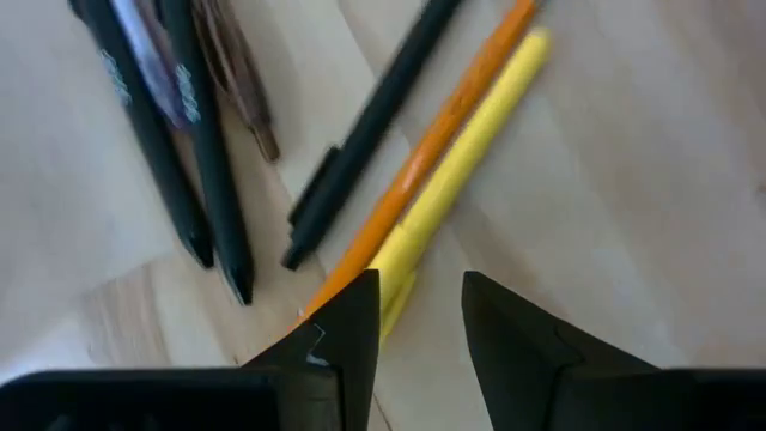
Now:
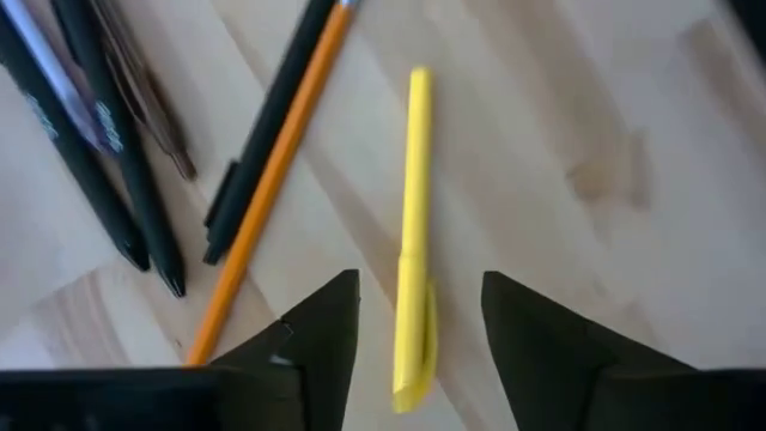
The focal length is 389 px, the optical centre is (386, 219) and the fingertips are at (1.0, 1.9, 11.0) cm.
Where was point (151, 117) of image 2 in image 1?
[235, 84]
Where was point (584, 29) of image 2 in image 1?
out of view
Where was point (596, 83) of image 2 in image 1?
out of view
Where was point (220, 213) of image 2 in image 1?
[311, 206]
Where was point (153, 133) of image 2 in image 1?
[236, 103]
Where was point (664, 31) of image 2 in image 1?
out of view
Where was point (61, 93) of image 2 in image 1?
[139, 53]
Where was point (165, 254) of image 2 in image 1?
[233, 249]
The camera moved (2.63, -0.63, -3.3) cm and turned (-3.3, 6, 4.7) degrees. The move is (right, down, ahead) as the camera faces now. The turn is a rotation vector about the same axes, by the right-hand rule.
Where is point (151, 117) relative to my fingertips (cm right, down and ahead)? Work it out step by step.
In image 1: (235, 84)
Lens distortion: small
Without the rotation = (235, 84) rotated by (3.3, -6, -4.7) degrees = (169, 66)
Shift in y = 66 − 117 = -51 px
Pixels from centre = 66 − 219 = -153 px
Depth = (focal length × move down − pixels from centre × move ahead) ÷ shift = (389 × (-0.63) − (-153) × (-3.3)) ÷ (-51) = (-245.07 − 504.9) ÷ (-51) = -749.97 ÷ (-51) = 14.7 cm
Right of the camera = (x − centre x) × depth ÷ focal length = (151 − 386) × 14.7 ÷ 389 = -8.9 cm
Down from the camera = (y − centre y) × depth ÷ focal length = (117 − 219) × 14.7 ÷ 389 = -3.9 cm
Offset = (right, down, depth) − fingertips = (-8.9, -3.9, 14.7) − (1.0, 1.9, 11.0) = (-9.9, -5.8, 3.7) cm
Is that point where the fingertips would close? no
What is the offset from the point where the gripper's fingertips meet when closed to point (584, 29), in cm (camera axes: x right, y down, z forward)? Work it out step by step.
In image 1: out of view, so can't triangulate
Depth ≈ 16.2 cm
Right of the camera ≈ 8.4 cm
Down from the camera ≈ -8.0 cm
Offset = (right, down, depth) − fingertips = (8.4, -8.0, 16.2) − (1.0, 1.9, 11.0) = (7.4, -9.9, 5.2) cm
Is that point where the fingertips would close? no
